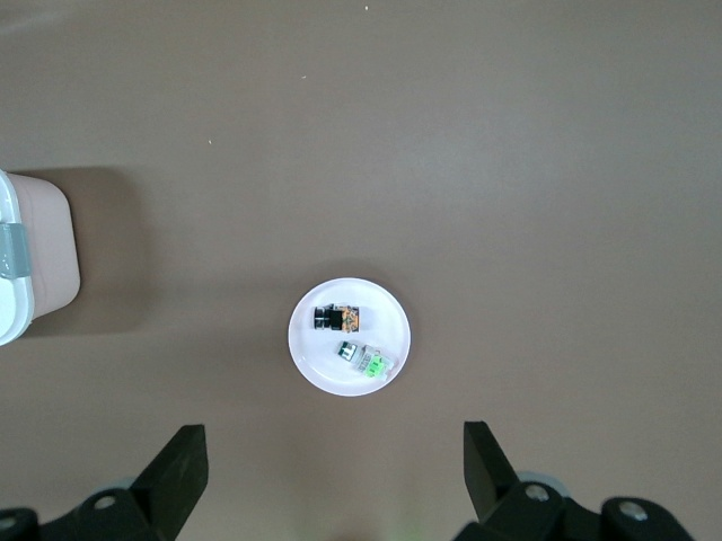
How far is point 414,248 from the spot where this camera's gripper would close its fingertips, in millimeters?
509

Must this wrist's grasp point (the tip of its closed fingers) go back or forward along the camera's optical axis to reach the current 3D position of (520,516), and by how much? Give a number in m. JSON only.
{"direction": "back", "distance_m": 0.068}

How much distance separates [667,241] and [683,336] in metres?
0.149

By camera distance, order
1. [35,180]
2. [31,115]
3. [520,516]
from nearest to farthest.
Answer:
[520,516], [35,180], [31,115]

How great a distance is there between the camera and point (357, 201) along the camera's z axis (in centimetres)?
64.9

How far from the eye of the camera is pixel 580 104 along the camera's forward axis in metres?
0.618

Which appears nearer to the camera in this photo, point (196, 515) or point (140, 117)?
point (140, 117)

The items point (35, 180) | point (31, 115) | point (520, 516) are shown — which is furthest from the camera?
point (31, 115)

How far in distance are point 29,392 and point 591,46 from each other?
101.6 cm

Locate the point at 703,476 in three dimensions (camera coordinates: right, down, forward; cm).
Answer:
(54.0, 32.4, 68.8)

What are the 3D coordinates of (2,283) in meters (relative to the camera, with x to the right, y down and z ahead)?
(-0.433, 0.013, 0.519)

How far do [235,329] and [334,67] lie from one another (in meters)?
0.421

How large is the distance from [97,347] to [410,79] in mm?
638

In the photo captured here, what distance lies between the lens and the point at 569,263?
65.0 cm

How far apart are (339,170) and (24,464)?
72.0 cm

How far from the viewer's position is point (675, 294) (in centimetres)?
65.0

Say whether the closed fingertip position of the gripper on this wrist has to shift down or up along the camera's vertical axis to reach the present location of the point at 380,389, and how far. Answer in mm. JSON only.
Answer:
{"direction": "down", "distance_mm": 125}

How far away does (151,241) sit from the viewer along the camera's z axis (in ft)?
2.196

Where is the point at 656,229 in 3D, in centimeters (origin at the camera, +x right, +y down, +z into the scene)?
(43.1, -6.3, 63.8)

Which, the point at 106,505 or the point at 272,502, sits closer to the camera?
the point at 106,505

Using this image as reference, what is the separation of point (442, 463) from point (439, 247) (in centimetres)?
35.0

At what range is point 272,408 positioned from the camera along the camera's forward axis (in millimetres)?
699

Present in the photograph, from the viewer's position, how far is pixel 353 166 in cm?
64.2

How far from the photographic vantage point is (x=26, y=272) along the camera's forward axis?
526 millimetres

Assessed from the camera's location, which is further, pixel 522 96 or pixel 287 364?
pixel 287 364

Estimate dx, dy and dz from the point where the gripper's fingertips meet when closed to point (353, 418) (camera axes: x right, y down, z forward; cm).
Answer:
(-0.5, 17.4, 53.3)

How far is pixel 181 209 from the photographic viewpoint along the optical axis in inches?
26.01
